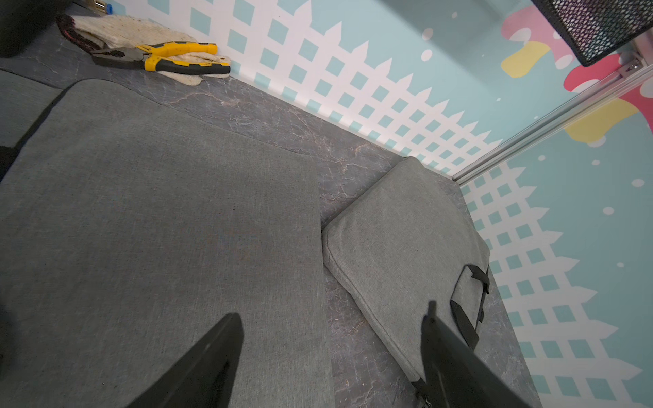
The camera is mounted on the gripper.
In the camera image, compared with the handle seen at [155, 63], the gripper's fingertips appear lower.
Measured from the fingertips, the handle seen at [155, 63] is 424mm away.
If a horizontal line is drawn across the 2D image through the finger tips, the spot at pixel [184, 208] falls above it.
